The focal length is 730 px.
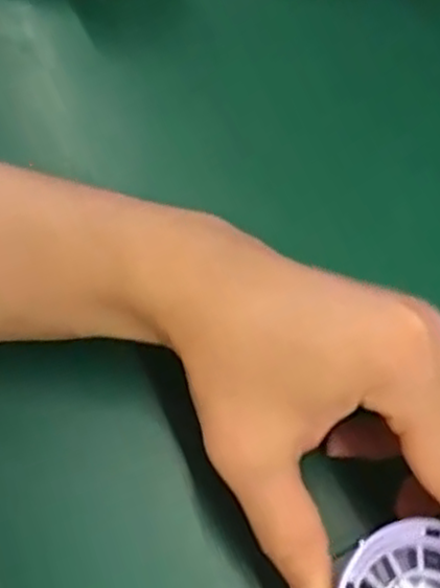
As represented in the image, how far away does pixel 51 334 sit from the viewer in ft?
0.990

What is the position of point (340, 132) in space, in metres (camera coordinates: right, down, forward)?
(0.100, -0.135, 0.593)

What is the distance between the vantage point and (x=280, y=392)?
24.6 cm

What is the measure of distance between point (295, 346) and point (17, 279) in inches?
4.39

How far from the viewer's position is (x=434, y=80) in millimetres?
560

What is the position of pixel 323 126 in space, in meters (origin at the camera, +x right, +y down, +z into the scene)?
(0.086, -0.140, 0.593)

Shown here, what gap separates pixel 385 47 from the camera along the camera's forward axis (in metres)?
0.531

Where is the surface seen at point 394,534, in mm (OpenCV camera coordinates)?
(58, 79, 254)

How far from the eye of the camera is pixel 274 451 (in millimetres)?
249

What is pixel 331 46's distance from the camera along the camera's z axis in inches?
20.83

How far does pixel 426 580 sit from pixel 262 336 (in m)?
0.099

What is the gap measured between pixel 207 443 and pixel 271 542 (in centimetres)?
3.9

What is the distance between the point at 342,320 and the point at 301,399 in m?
0.029

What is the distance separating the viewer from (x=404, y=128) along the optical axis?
592 millimetres

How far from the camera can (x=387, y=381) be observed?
0.236m

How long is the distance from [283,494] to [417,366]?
62 millimetres

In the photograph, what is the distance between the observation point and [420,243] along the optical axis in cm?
67.9

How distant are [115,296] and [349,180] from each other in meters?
0.399
